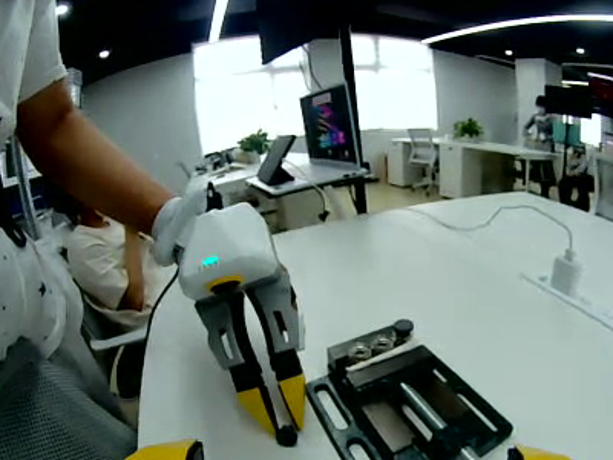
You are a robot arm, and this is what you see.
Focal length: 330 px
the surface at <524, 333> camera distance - 0.3m.
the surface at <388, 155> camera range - 4.4m.
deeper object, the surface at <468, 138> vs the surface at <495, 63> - The surface at <495, 63>.
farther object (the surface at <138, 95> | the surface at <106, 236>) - The surface at <138, 95>.
